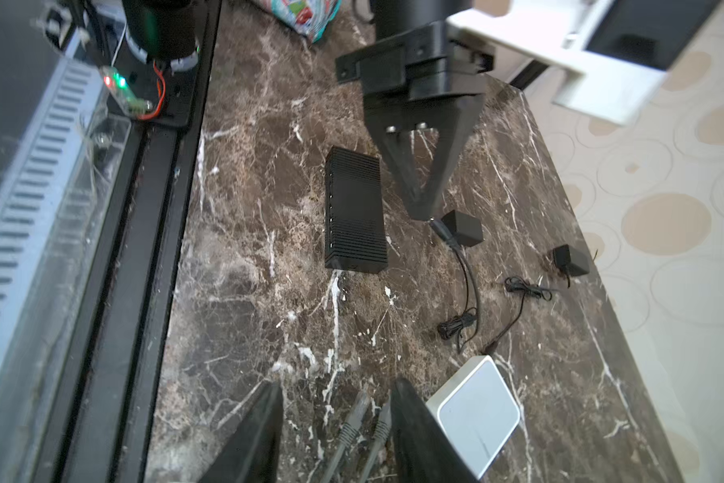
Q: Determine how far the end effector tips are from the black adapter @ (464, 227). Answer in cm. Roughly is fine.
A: Approx. 34 cm
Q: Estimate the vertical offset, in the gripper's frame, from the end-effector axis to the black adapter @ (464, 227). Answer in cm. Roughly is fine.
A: 7 cm down
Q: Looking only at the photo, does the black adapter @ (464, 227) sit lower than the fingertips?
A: No
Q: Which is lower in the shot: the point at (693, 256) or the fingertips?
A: The fingertips
